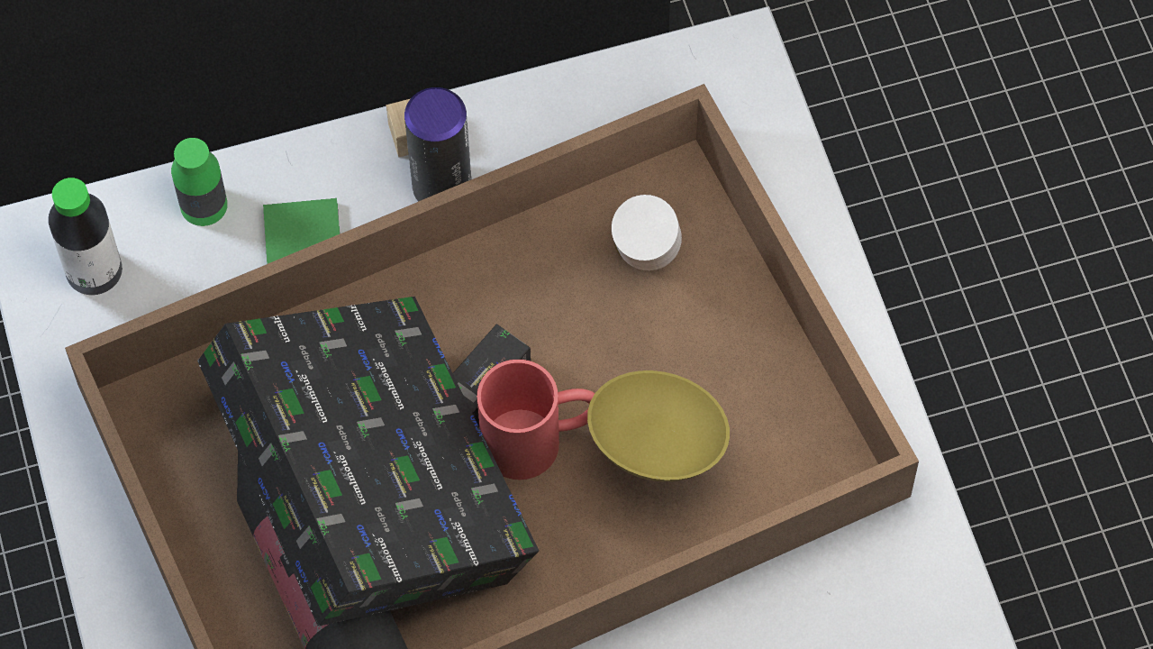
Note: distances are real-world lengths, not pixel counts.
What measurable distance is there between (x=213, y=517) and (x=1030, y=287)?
115.0 cm

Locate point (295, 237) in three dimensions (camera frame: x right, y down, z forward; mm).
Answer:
(-248, -76, 2724)

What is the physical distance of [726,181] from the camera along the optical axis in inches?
107.54

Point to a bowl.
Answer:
(658, 425)

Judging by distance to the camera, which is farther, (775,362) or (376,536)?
(775,362)

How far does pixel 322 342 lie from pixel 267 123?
0.843m

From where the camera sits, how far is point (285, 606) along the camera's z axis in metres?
2.531

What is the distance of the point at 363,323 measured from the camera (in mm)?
2589

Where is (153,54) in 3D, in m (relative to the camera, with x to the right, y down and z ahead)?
(-0.433, -0.276, 3.171)

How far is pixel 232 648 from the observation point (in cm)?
256.1

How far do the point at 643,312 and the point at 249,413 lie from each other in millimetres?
386

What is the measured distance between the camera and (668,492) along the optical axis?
8.600ft

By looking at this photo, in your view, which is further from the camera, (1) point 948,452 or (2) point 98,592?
(1) point 948,452

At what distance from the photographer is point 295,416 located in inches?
98.28

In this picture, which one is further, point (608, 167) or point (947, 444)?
point (947, 444)

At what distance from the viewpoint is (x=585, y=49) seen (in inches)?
134.42

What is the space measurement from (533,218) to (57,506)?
486 millimetres

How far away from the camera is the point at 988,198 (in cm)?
345.7

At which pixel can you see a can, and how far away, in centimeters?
(437, 141), 263.0 centimeters
